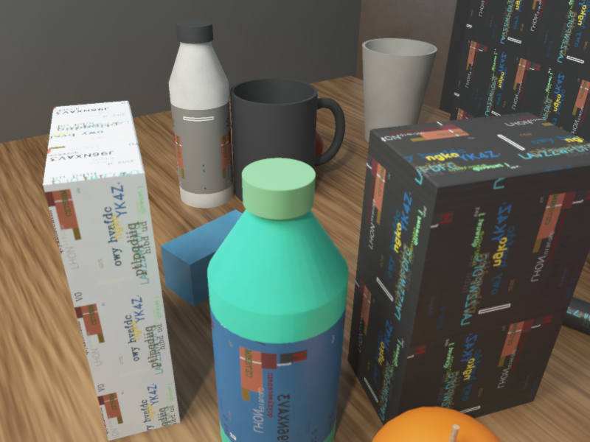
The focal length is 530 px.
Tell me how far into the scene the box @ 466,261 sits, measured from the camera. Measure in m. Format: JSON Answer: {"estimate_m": 0.235}
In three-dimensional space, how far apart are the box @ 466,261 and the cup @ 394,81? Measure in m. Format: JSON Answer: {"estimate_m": 0.391}
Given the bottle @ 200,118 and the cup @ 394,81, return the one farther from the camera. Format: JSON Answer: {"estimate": "cup"}
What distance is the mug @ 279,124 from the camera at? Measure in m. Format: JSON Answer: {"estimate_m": 0.462}
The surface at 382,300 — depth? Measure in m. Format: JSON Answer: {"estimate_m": 0.275}
